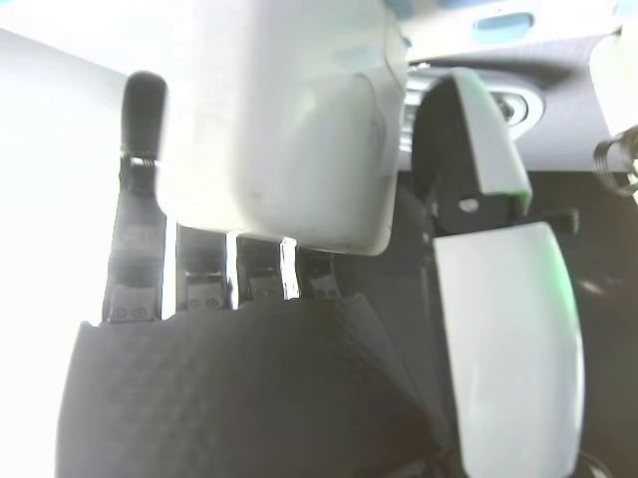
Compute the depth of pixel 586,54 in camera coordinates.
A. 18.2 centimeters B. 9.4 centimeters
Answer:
A
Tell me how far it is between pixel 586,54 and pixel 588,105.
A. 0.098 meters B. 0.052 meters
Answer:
A
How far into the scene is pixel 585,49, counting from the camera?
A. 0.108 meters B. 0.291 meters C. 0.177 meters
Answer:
C
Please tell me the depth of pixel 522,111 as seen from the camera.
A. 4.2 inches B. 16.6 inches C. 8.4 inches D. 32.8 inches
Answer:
C
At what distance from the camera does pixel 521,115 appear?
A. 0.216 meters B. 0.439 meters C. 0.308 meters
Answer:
A
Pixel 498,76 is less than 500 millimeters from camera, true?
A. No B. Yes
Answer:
B
